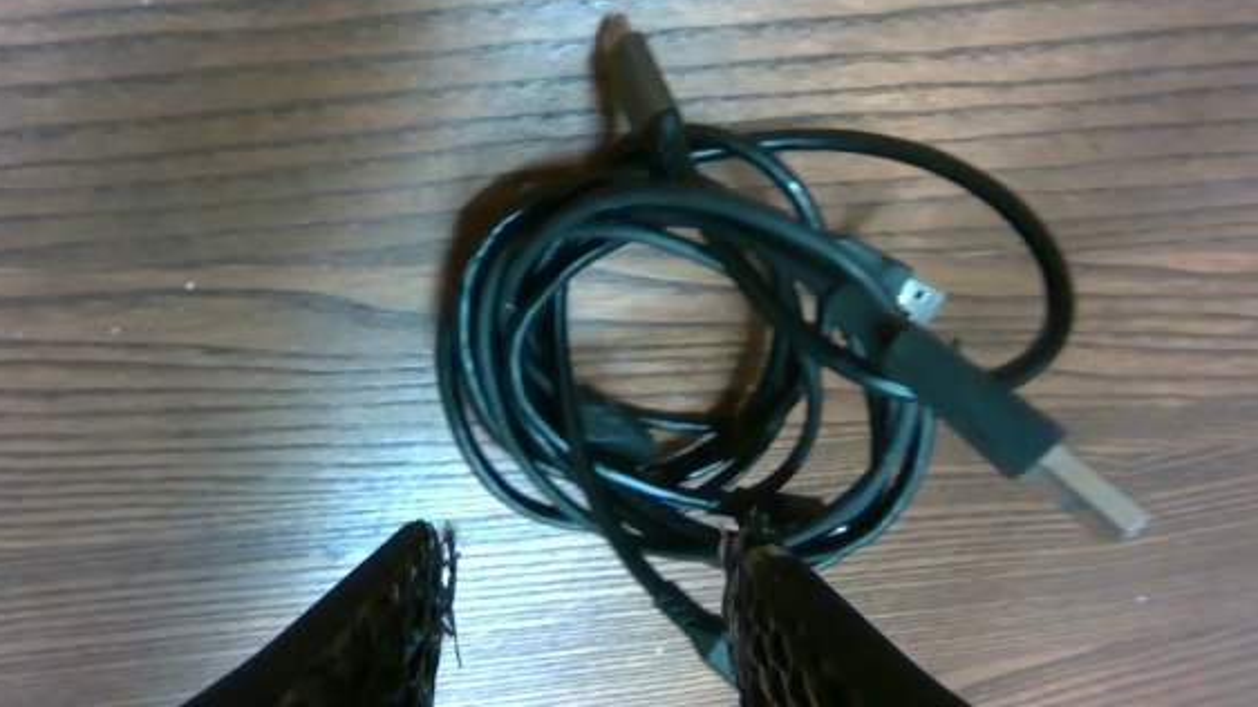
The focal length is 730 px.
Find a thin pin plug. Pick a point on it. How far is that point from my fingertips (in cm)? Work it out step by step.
Where the fingertips would meet: at (590, 562), depth: about 9.5 cm
Thin pin plug: at (1095, 502), depth: about 9.4 cm
Forward = object depth - fingertip depth = 9.4 - 9.5 = -0.1 cm
Right of the fingertips: about 6.6 cm
Down from the fingertips: about -0.8 cm
Total distance = sqrt(forward^2 + right^2 + down^2) = sqrt((-0.1)^2 + 6.6^2 + (-0.8)^2) = 6.6 cm
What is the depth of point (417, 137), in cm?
15.9
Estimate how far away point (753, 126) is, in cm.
17.5
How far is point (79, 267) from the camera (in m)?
0.154
